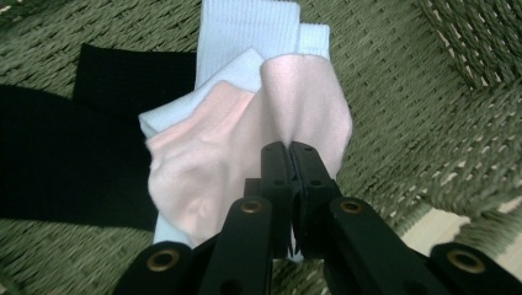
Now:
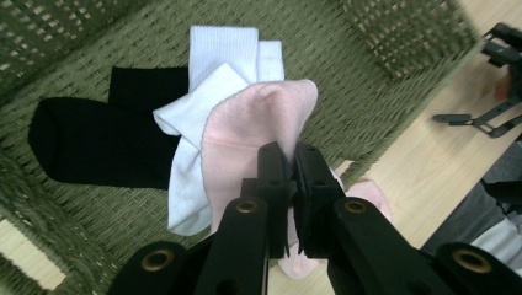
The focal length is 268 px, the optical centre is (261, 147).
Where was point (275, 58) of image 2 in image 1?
[319, 49]
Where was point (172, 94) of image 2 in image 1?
[171, 90]
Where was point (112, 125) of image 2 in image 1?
[75, 133]
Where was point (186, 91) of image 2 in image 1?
[191, 88]
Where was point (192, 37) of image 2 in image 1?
[205, 10]
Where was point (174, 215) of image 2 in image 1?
hidden
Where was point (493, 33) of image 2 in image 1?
out of view
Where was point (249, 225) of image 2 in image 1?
on the gripper
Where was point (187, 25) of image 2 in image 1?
out of view
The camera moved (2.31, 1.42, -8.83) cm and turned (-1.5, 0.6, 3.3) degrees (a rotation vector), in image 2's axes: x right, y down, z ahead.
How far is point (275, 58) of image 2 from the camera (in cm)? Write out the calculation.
Match in image 1: (319, 49)
Lens distortion: small
With the camera's turn undone = (319, 49) rotated by (1.5, -0.6, -3.3) degrees = (311, 38)
Parallax in x = 311 - 275 = 36 px
Pixels from centre = 311 - 261 = 50 px
Depth = (focal length · move right - pixels from centre · move ahead) / parallax = (268 · 2.31 - 50 · (-8.83)) / 36 = (619.08 - (-441.5)) / 36 = 1060.58 / 36 = 29.5 cm
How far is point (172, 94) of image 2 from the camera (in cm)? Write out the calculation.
Match in image 1: (171, 90)
Lens distortion: small
With the camera's turn undone = (171, 90) rotated by (1.5, -0.6, -3.3) degrees = (164, 88)
Parallax in x = 164 - 172 = -8 px, too small to triangulate
Depth by eye ≈ 27.0 cm
